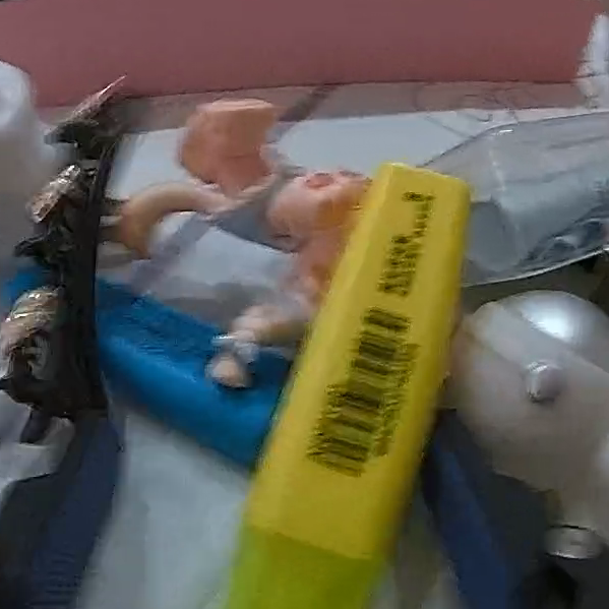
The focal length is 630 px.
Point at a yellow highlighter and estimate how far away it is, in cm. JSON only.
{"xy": [330, 491], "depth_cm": 9.4}
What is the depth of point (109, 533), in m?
0.11
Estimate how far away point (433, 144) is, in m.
0.22
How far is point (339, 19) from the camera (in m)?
0.23
